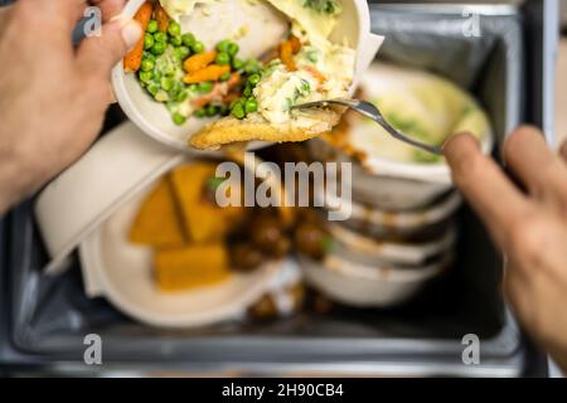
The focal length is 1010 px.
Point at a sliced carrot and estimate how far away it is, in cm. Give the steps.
Position in the image: (207, 74)
Opposite edges: (183, 81), (229, 67)
Size in pixels = √((229 − 183)² + (81 − 67)²) = 48 px
Physical size ≈ 3.5 cm
Distance = focal length × physical size / size in pixels = 1010 × 3.5 / 48 = 73.6 cm
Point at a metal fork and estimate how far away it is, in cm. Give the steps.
Position in the image: (374, 116)
Opposite edges: (295, 105), (441, 149)
Size in pixels = √((441 − 295)² + (149 − 105)²) = 152 px
Physical size ≈ 10.9 cm
Distance = focal length × physical size / size in pixels = 1010 × 10.9 / 152 = 72.4 cm
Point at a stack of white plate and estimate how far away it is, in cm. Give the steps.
Position in the image: (393, 193)
Opposite edges: (360, 304), (426, 74)
Size in pixels = √((426 − 360)² + (304 − 74)²) = 239 px
Physical size ≈ 23.2 cm
Distance = focal length × physical size / size in pixels = 1010 × 23.2 / 239 = 98.0 cm
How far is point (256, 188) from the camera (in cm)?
92.9
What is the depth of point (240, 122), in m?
0.689
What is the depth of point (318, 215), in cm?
98.6
